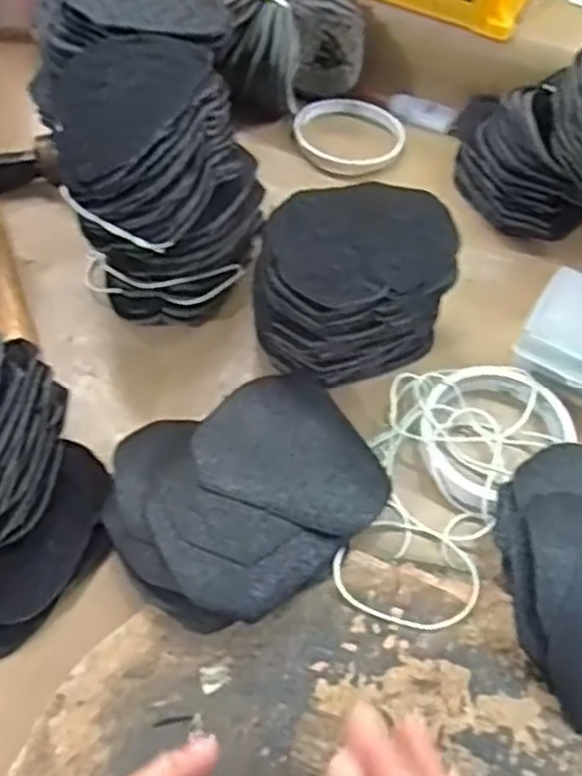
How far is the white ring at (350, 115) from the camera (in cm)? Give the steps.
Edges: (293, 138), (407, 138)
Physical size ≈ 8.9 cm
Size in the image = 407 − 293 = 114 px
Focal length ≈ 780 px
Distance = focal length × physical size ÷ size in the image = 780 × 8.9 ÷ 114 = 60.9 cm
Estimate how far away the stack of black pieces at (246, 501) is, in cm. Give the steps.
Edges: (127, 571), (356, 430)
Physical size ≈ 14.6 cm
Size in the image = √((356 − 127)² + (571 − 430)²) = 269 px
Distance = focal length × physical size ÷ size in the image = 780 × 14.6 ÷ 269 = 42.3 cm
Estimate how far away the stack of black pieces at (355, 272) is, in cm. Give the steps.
Edges: (251, 284), (455, 284)
Physical size ≈ 12.4 cm
Size in the image = 455 − 251 = 204 px
Distance = focal length × physical size ÷ size in the image = 780 × 12.4 ÷ 204 = 47.4 cm
